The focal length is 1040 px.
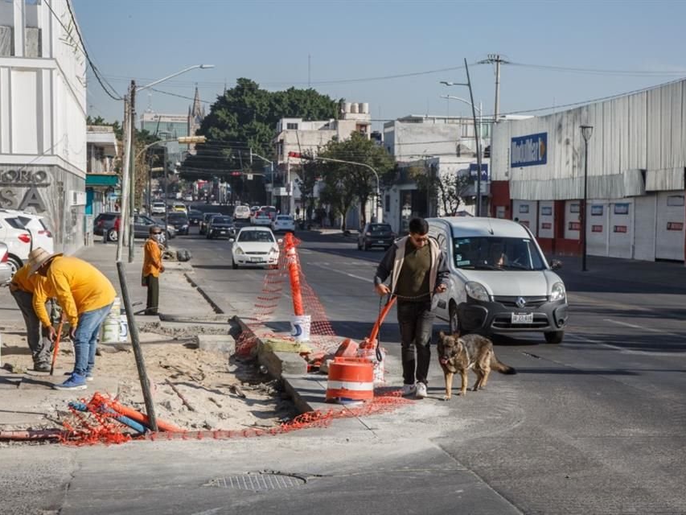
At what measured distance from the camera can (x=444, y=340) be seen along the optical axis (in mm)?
10681

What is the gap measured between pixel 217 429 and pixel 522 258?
27.2 feet

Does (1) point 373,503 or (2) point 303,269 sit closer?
(1) point 373,503

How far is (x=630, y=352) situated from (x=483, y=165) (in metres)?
53.8

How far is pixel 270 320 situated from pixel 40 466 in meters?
11.2

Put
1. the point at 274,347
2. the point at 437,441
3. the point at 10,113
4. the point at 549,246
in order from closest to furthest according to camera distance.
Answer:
the point at 437,441 → the point at 274,347 → the point at 10,113 → the point at 549,246

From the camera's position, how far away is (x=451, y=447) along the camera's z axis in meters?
8.64

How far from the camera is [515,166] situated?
196 feet

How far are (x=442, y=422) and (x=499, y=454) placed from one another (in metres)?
1.37

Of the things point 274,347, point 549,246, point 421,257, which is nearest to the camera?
point 421,257

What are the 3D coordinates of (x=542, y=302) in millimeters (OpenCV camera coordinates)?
(2999, 671, 15621)

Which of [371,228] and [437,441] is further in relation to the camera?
[371,228]

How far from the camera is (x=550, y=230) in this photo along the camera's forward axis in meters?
55.3

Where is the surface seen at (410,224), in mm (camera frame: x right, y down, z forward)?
(700, -346, 10788)

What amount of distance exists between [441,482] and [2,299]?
59.4 ft

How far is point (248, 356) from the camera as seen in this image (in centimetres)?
1552

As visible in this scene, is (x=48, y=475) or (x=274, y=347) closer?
(x=48, y=475)

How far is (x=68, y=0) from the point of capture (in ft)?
141

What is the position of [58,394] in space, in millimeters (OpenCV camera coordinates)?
(-2893, 1394, 10631)

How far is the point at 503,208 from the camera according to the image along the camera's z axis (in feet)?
205

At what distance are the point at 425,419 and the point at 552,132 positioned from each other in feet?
152

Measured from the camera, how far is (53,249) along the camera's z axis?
110 feet

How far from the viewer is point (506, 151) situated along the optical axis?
61486mm
